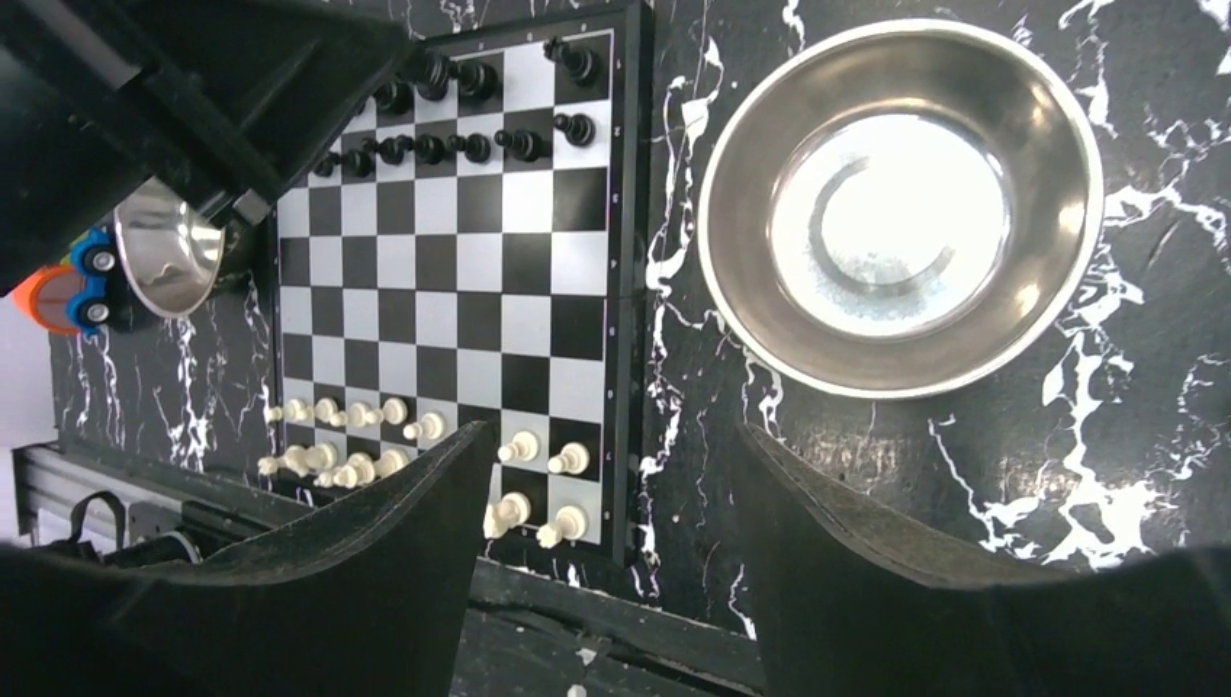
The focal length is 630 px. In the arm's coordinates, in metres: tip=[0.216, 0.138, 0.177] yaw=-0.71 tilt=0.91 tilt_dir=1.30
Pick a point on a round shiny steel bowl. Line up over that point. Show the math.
Round shiny steel bowl: at (899, 218)
Where the gripper would land: (779, 377)
Gap right in the image: about 0.050 m
Gap up in the image: about 0.071 m
Image right, in the arm's axes = (cos(yaw), sin(yaw)) = (cos(-0.71), sin(-0.71)) = (0.758, -0.652)
Image up, in the arm's axes = (-sin(yaw), cos(yaw)) = (0.652, 0.758)
Move = gap right * image right + gap up * image up = 0.050 * (0.758, -0.652) + 0.071 * (0.652, 0.758) = (0.084, 0.021) m
Target = tip + move = (0.216, 0.138) + (0.084, 0.021) = (0.300, 0.159) m
Length of the move = sqrt(0.084^2 + 0.021^2) = 0.087 m
Lined up before moving (within 0.02 m)? 0.087 >= 0.02, so no
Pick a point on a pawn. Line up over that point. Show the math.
Pawn: at (575, 124)
Where the gripper would land: (779, 377)
Gap right in the image: about -0.094 m
Gap up in the image: about 0.121 m
Image right, in the arm's axes = (cos(yaw), sin(yaw)) = (cos(-0.71), sin(-0.71)) = (0.758, -0.652)
Image up, in the arm's axes = (-sin(yaw), cos(yaw)) = (0.652, 0.758)
Move = gap right * image right + gap up * image up = -0.094 * (0.758, -0.652) + 0.121 * (0.652, 0.758) = (0.008, 0.153) m
Target = tip + move = (0.216, 0.138) + (0.008, 0.153) = (0.224, 0.291) m
Length of the move = sqrt(0.008^2 + 0.153^2) = 0.153 m
Lined up before moving (within 0.02 m)? 0.153 >= 0.02, so no
